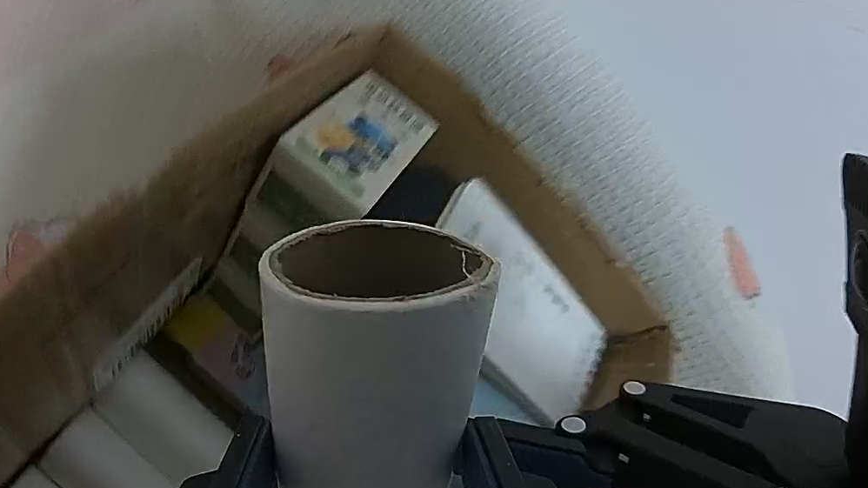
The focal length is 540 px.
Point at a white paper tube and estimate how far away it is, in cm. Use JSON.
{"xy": [375, 313], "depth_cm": 9.0}
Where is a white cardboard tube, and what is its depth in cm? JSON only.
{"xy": [148, 407], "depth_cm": 25.3}
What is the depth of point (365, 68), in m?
0.256
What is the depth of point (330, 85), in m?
0.233
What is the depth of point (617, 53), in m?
0.276
